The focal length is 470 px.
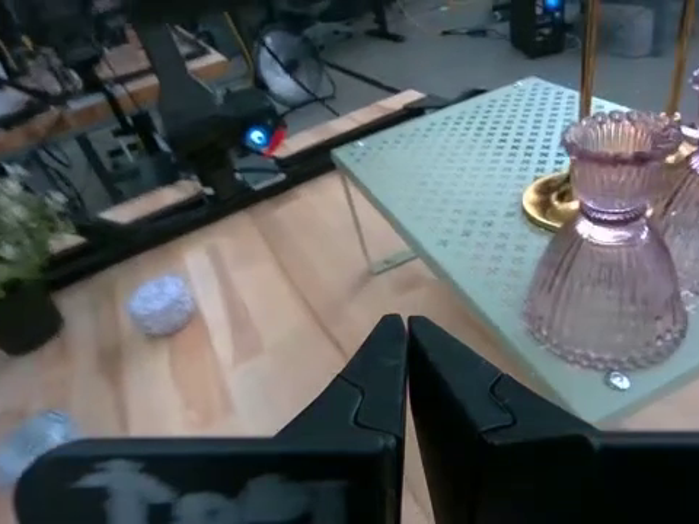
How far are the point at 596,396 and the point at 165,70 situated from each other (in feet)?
1.88

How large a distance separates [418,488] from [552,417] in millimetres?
279

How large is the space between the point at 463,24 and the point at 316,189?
4.05 metres

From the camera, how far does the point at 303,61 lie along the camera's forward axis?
3.45m

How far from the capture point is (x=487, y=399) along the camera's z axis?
0.07 metres

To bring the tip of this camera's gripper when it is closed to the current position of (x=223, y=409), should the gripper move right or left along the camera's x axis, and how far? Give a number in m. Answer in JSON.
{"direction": "left", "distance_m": 0.120}

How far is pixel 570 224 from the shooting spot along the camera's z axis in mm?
199

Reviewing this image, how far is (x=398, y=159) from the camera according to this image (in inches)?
15.04

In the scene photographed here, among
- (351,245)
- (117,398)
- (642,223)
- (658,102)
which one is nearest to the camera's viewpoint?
(642,223)

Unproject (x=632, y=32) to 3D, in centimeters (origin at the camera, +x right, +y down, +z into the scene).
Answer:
(191.7, -155.2, 308.5)

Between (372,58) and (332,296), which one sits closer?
(332,296)

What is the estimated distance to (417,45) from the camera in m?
4.07

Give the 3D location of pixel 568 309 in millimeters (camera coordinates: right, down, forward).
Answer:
(93, 20, 196)

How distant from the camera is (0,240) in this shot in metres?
0.44

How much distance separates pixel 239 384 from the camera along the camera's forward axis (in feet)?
1.38

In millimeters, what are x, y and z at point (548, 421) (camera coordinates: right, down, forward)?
(26, 21, 61)

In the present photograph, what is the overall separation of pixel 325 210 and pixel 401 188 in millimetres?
281

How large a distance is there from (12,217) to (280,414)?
311mm

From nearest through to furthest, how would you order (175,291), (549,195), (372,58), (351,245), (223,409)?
1. (549,195)
2. (223,409)
3. (175,291)
4. (351,245)
5. (372,58)

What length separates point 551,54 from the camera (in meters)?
3.17

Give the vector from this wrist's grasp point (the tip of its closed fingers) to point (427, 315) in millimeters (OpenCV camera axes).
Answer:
(56, 30, 321)

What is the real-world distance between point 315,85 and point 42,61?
1.96m

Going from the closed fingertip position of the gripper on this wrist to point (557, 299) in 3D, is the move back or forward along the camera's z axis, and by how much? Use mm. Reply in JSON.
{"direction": "forward", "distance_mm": 93}

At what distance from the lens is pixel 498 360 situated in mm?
372

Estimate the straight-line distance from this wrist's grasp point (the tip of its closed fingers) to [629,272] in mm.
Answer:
118

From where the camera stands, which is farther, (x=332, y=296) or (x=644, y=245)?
(x=332, y=296)

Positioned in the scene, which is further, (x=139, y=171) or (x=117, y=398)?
(x=139, y=171)
